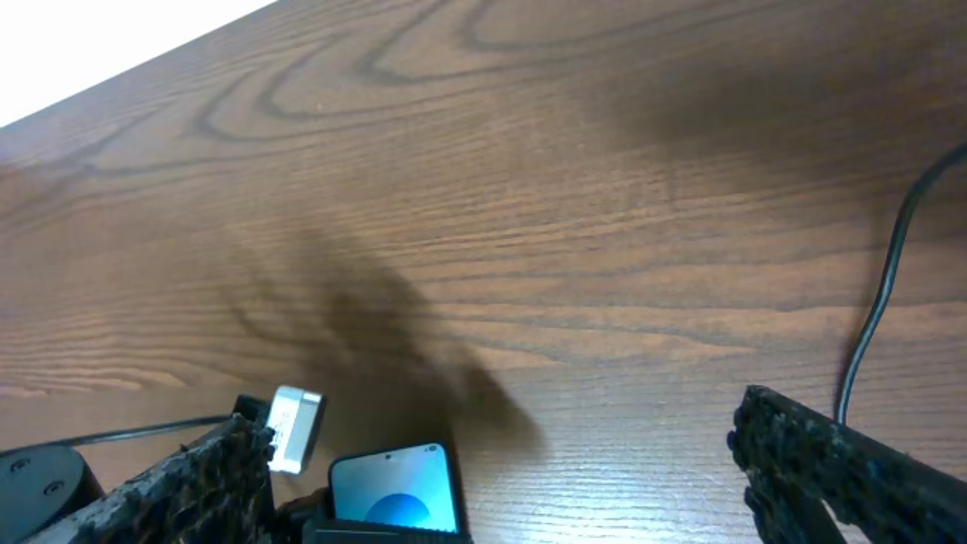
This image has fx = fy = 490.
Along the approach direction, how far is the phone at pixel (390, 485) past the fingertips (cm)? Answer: 15.3 centimetres
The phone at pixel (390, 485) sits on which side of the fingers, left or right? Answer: left
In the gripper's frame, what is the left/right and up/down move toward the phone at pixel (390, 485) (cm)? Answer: left by 5.7 centimetres and down by 18.3 centimetres
